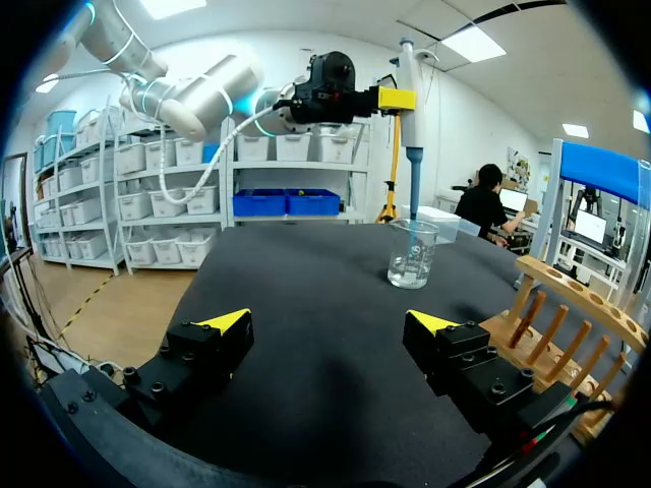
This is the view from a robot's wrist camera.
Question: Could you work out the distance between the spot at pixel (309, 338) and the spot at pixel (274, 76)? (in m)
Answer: approx. 2.38 metres

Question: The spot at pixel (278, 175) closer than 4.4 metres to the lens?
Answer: yes

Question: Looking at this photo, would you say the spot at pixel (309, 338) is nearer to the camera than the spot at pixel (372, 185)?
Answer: yes

